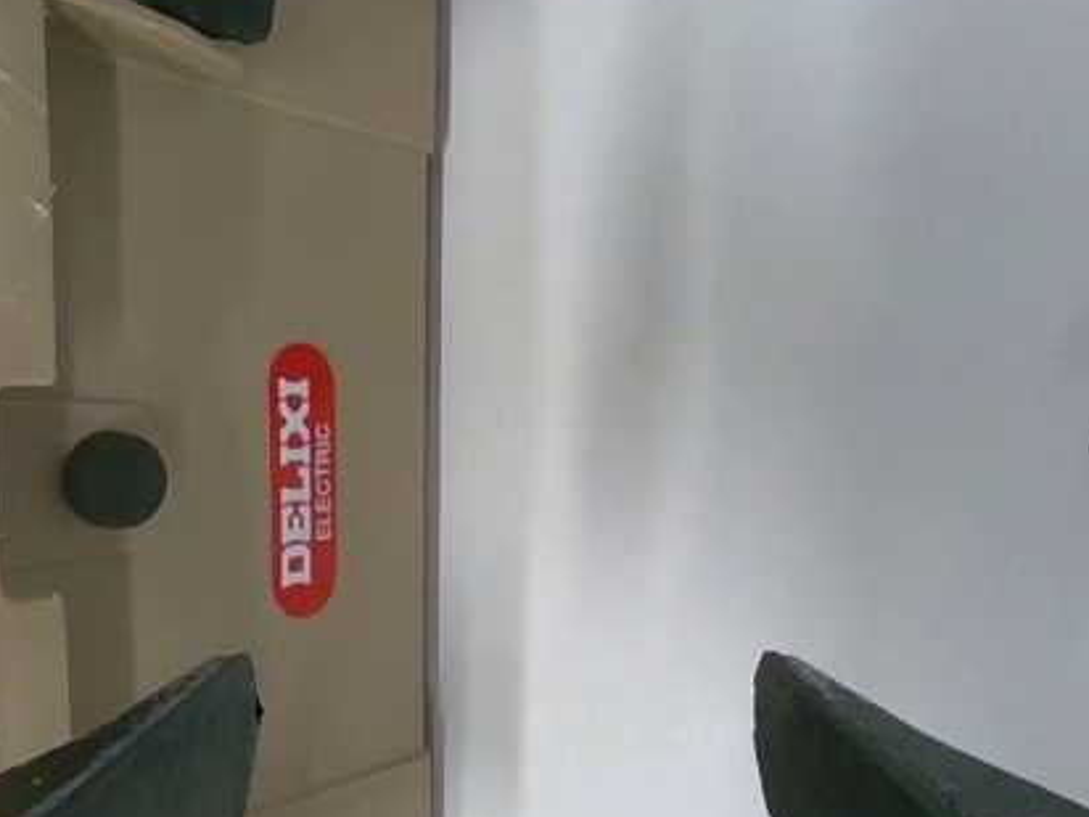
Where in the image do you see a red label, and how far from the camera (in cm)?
x=300, y=482, 29.1 centimeters

